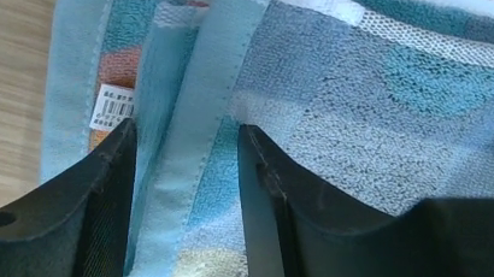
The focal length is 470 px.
[request] If you want to line up with the blue spotted towel at (410, 90), is it a left or a right move?
[reply] Right.
[request] By how much should the gripper move forward to bring its tips level with the blue spotted towel at (410, 90)?
[reply] 1.5 cm.
